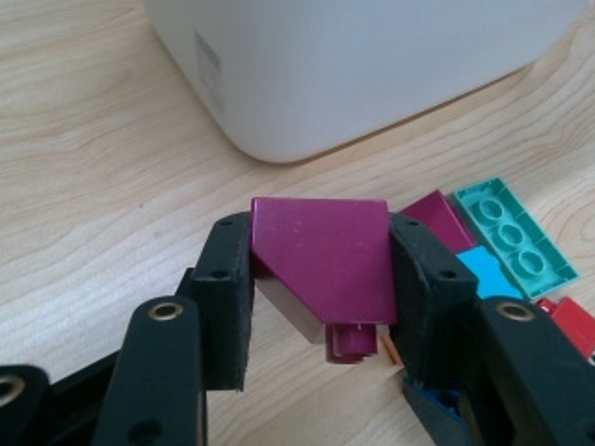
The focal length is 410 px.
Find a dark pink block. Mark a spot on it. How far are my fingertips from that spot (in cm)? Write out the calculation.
Where the fingertips would meet: at (310, 250), depth ≈ 11.4 cm
Dark pink block: at (432, 209), depth ≈ 18.5 cm
Ahead = object depth − fingertip depth = 18.5 − 11.4 = 7.1 cm
Right of the fingertips ≈ 6.2 cm
Down from the fingertips ≈ -1.4 cm
Distance = √(ahead² + right² + down²) = √(7.1² + 6.2² + (-1.4)²) = 9.5 cm
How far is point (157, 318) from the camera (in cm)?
6.9
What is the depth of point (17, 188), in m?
0.202
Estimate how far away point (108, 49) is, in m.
0.258
